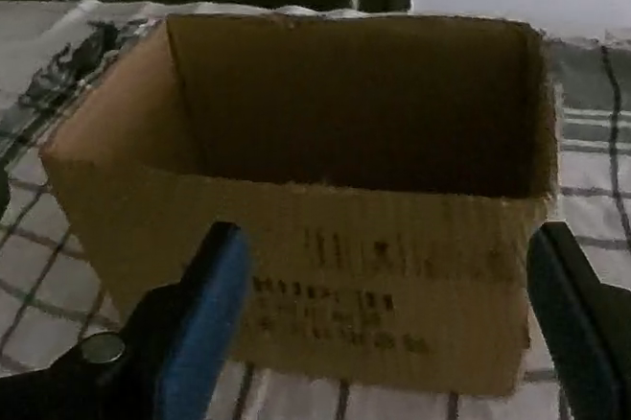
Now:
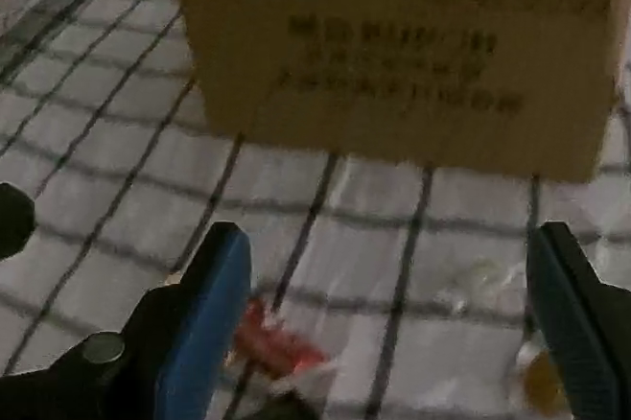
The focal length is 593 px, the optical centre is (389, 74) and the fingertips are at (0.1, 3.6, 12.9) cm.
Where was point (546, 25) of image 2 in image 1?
[444, 287]
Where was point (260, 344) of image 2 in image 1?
out of view
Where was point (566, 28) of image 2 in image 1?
[466, 289]
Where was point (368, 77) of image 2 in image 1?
[268, 317]
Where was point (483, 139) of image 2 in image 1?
[394, 367]
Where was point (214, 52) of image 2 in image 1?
[115, 277]
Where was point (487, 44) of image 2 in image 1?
[383, 301]
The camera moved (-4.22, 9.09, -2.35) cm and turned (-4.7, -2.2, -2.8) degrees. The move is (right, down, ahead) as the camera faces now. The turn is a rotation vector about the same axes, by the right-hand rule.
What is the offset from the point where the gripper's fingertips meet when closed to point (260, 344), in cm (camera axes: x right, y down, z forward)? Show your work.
In image 1: out of view, so can't triangulate
Estimated depth: about 22.3 cm
Right of the camera: about -5.3 cm
Down from the camera: about 11.2 cm
From the fingertips = (right, down, depth) - fingertips = (-5.3, 11.2, 22.3) - (0.1, 3.6, 12.9) = (-5.4, 7.6, 9.4) cm
Would closing now pinch that exact spot? no
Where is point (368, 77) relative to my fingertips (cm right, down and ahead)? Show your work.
In image 1: (268, 317)
Lens distortion: too large to triangulate
Estimated depth: about 29.9 cm
Right of the camera = (x - centre x) * depth / focal length = (368 - 389) * 29.9 / 593 = -1.1 cm
Down from the camera = (y - centre y) * depth / focal length = (77 - 74) * 29.9 / 593 = 0.2 cm
From the fingertips = (right, down, depth) - fingertips = (-1.1, 0.2, 29.9) - (0.1, 3.6, 12.9) = (-1.2, -3.4, 17.0) cm
Would closing now pinch that exact spot? no
